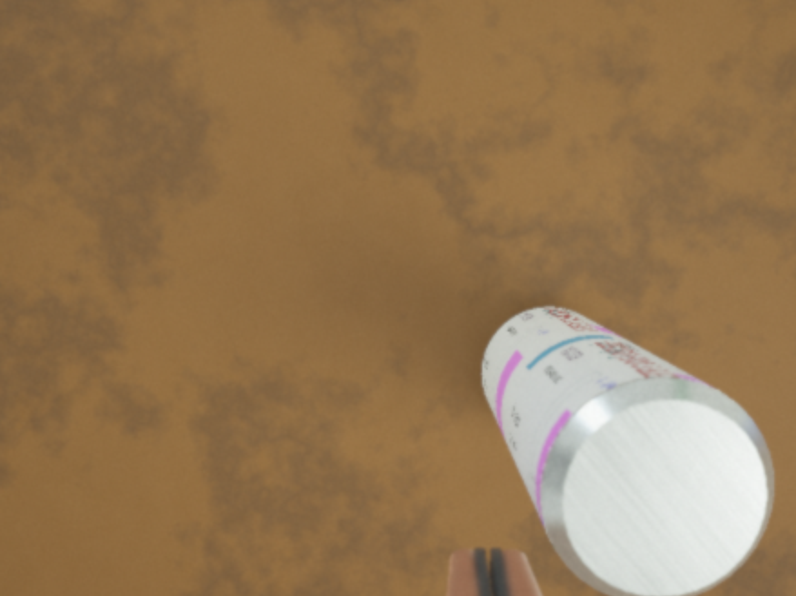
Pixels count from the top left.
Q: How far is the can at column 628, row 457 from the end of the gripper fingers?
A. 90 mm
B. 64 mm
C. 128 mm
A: B
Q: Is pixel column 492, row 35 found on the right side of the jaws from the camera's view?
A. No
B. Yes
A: B
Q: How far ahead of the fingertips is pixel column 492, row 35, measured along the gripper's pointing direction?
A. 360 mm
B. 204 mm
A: B
